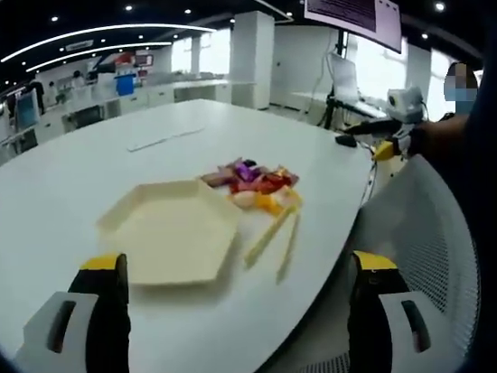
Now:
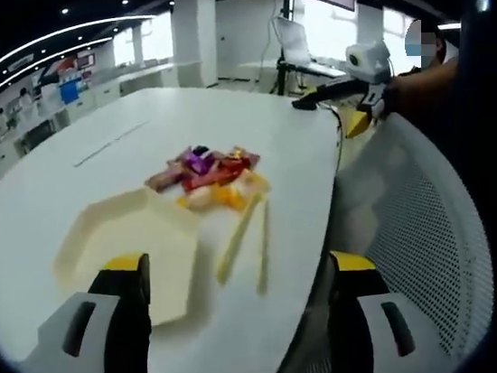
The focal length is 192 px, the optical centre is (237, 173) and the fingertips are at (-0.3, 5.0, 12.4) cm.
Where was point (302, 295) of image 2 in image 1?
[312, 291]
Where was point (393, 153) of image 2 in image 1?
[414, 193]
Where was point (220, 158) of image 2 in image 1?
[266, 172]
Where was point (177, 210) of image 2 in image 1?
[225, 204]
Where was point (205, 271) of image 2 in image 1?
[237, 255]
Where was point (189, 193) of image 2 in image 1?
[234, 194]
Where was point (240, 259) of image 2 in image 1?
[267, 252]
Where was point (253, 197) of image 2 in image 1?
[288, 208]
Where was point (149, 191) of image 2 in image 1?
[201, 183]
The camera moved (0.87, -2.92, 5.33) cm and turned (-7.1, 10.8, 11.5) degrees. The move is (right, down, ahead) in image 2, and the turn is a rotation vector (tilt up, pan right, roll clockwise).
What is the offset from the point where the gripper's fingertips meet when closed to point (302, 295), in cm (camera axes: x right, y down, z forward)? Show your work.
In image 1: (312, 291)
Lens distortion: too large to triangulate
Depth ≈ 16.7 cm
Right of the camera ≈ 7.0 cm
Down from the camera ≈ 13.2 cm
From the fingertips = (right, down, depth) - fingertips = (7.0, 13.2, 16.7) - (-0.3, 5.0, 12.4) = (7.3, 8.2, 4.3) cm
Would closing now pinch that exact spot? no
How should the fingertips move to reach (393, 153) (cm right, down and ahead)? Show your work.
In image 1: (414, 193)
Lens distortion: too large to triangulate
Depth ≈ 20.9 cm
Right of the camera ≈ 22.7 cm
Down from the camera ≈ -2.8 cm
From the fingertips = (right, down, depth) - fingertips = (22.7, -2.8, 20.9) - (-0.3, 5.0, 12.4) = (23.0, -7.8, 8.5) cm
Would closing now pinch that exact spot? no
